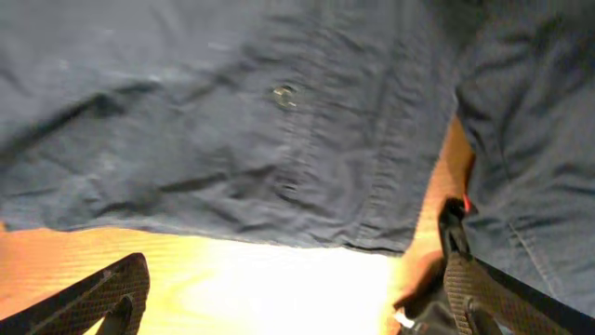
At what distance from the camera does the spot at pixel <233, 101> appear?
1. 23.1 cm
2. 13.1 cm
1. 23.1 cm
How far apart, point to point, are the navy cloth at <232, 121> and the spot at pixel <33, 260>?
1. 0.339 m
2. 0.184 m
1. 0.339 m
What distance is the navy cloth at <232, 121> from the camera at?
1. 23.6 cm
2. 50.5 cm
1. 23.6 cm
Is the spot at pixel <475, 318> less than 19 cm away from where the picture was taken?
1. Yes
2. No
1. Yes
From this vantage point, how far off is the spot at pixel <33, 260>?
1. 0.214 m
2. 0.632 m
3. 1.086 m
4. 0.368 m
4. 0.368 m
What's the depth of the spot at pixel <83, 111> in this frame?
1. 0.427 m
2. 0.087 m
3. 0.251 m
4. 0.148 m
3. 0.251 m
